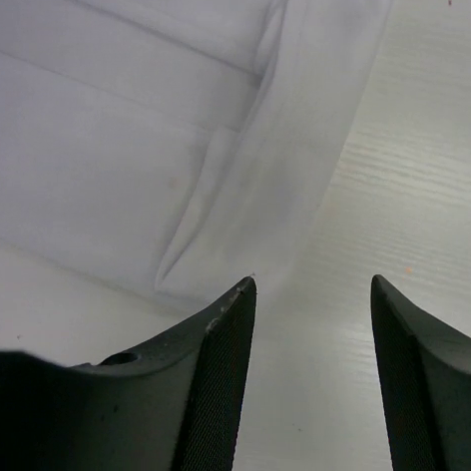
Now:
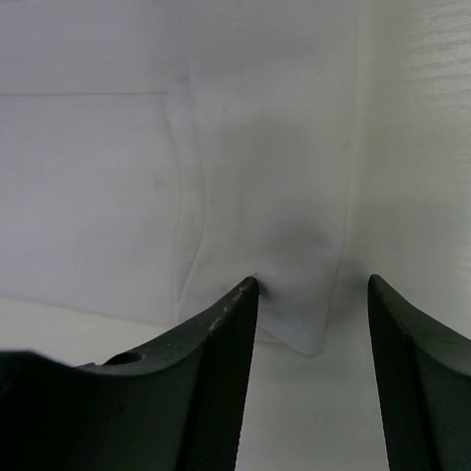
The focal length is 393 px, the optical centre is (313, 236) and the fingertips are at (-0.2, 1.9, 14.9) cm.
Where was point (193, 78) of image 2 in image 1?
[244, 133]
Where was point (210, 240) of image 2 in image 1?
[201, 242]
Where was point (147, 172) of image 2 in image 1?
[168, 175]
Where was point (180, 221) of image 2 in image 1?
[181, 220]
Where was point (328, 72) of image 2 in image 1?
[322, 160]
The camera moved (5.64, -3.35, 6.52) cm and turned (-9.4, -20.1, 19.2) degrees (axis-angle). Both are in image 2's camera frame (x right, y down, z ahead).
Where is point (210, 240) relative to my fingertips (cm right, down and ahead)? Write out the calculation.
Same point in image 1: (201, 242)
Lens distortion: small
With the camera's turn undone = (201, 242) rotated by (9.4, 20.1, -19.2) degrees = (337, 191)
Disparity in x = 337 - 210 = 127 px
Pixels from centre = 337 - 313 = 24 px
Depth = (focal length * move right - pixels from centre * move ahead) / disparity = (393 * 5.64 - 24 * 6.52) / 127 = (2216.52 - 156.48) / 127 = 2060.04 / 127 = 16.2 cm
Right of the camera = (x - centre x) * depth / focal length = (210 - 313) * 16.2 / 393 = -4.2 cm
Down from the camera = (y - centre y) * depth / focal length = (240 - 236) * 16.2 / 393 = 0.2 cm
Offset = (right, down, depth) - fingertips = (-4.2, 0.2, 16.2) - (-0.2, 1.9, 14.9) = (-4.0, -1.7, 1.3) cm
Would closing now pinch that exact spot? no
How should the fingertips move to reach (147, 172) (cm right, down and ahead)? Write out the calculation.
Same point in image 1: (168, 175)
Lens distortion: small
With the camera's turn undone = (168, 175) rotated by (9.4, 20.1, -19.2) degrees = (286, 142)
Disparity in x = 286 - 147 = 139 px
Pixels from centre = 286 - 313 = -27 px
Depth = (focal length * move right - pixels from centre * move ahead) / disparity = (393 * 5.64 - (-27) * 6.52) / 139 = (2216.52 - (-176.04)) / 139 = 2392.56 / 139 = 17.2 cm
Right of the camera = (x - centre x) * depth / focal length = (147 - 313) * 17.2 / 393 = -7.3 cm
Down from the camera = (y - centre y) * depth / focal length = (172 - 236) * 17.2 / 393 = -2.8 cm
Offset = (right, down, depth) - fingertips = (-7.3, -2.8, 17.2) - (-0.2, 1.9, 14.9) = (-7.1, -4.7, 2.3) cm
Would closing now pinch that exact spot? no
